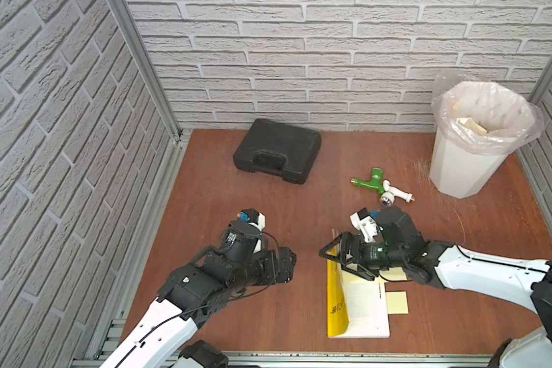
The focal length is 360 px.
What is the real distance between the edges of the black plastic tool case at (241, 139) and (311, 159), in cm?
24.3
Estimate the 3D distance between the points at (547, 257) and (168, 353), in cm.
93.0
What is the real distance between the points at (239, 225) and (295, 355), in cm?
40.5
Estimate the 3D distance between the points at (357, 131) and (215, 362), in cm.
83.8
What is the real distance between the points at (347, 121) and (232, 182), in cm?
43.8
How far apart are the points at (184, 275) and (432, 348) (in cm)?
58.6
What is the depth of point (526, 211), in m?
1.042
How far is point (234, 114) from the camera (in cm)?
120.5
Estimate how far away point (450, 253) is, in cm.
62.9
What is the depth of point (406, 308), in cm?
83.8
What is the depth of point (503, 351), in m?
0.670
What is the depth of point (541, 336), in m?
0.540
